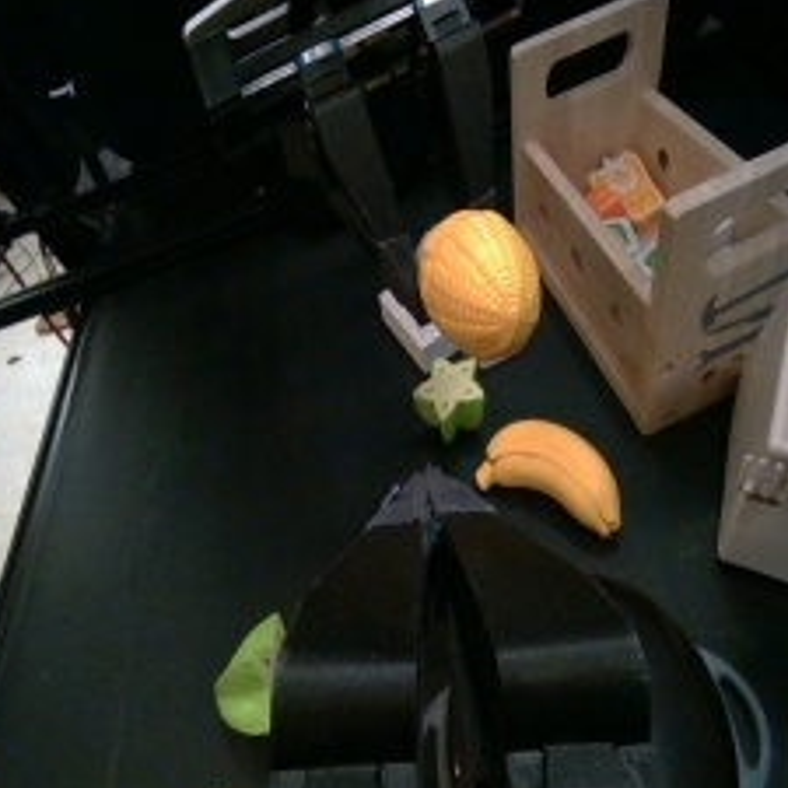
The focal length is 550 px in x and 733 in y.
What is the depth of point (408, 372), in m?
0.445
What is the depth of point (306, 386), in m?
0.463
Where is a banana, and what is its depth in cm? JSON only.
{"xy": [548, 457], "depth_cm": 34.1}
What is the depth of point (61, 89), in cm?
65.0
